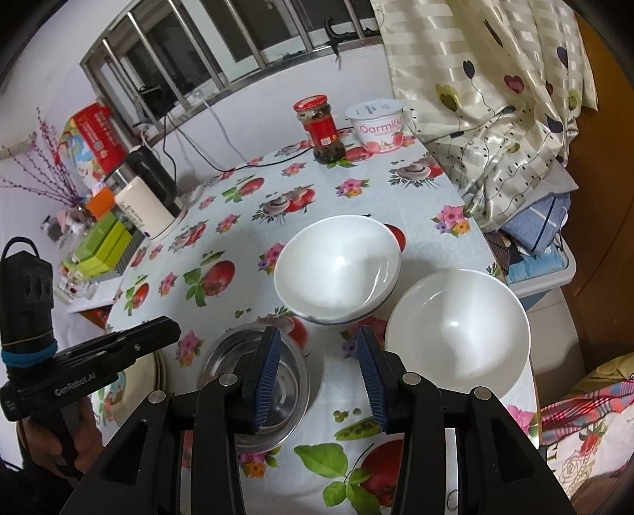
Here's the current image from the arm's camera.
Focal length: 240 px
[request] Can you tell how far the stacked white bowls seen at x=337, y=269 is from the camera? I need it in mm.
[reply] 240
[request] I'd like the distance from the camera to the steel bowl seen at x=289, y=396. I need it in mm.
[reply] 206
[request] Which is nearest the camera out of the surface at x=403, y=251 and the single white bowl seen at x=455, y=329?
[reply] single white bowl seen at x=455, y=329
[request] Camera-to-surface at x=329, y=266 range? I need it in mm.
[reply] 240
